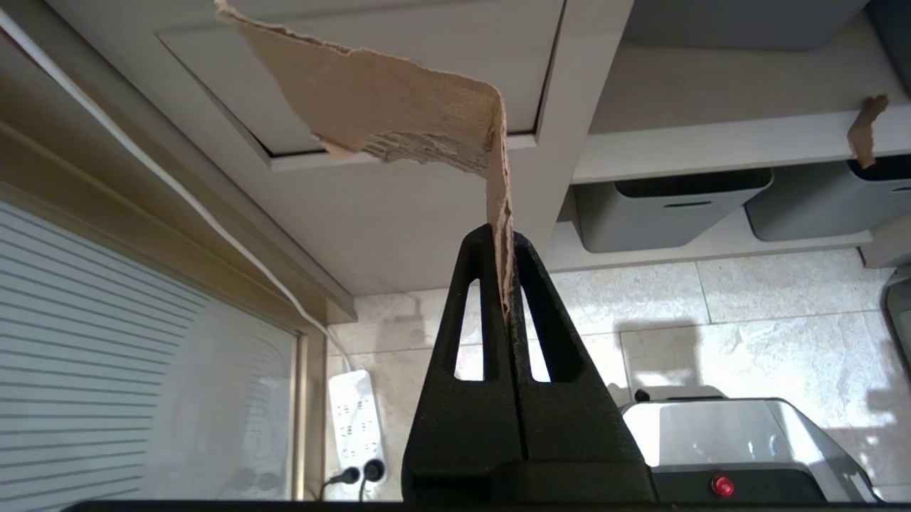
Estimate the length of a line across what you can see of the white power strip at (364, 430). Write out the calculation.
Actual size: about 9.4 cm
Opposite edges: (335, 437), (380, 427)
Apparent size = sqrt((380 - 335)^2 + (437 - 427)^2) = 46 px
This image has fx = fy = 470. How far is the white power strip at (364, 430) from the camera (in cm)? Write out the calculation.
Depth = focal length * actual size / apparent size = 470 * 9.4 / 46 = 96.0 cm
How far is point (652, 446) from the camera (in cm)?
70.8
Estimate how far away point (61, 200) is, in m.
0.386
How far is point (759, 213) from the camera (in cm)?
98.8
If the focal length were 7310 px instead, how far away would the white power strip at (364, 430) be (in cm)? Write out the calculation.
Depth = focal length * actual size / apparent size = 7310 * 9.4 / 46 = 1493.8 cm
